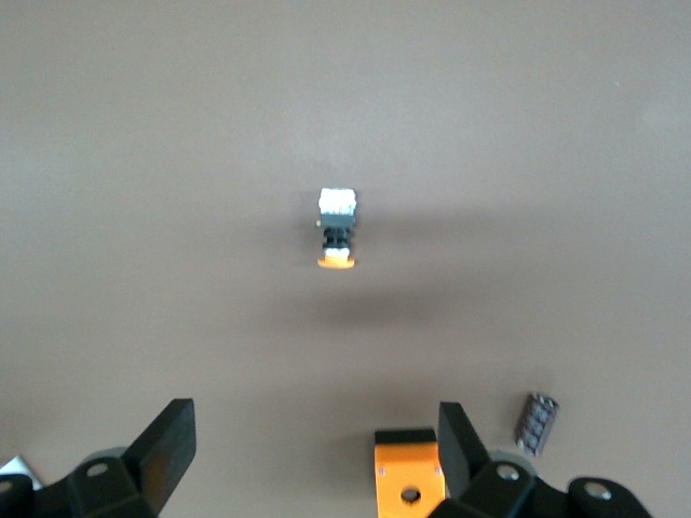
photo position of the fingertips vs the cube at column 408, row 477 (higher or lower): Higher
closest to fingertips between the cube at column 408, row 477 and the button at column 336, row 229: The button
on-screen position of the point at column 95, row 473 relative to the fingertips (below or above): Below
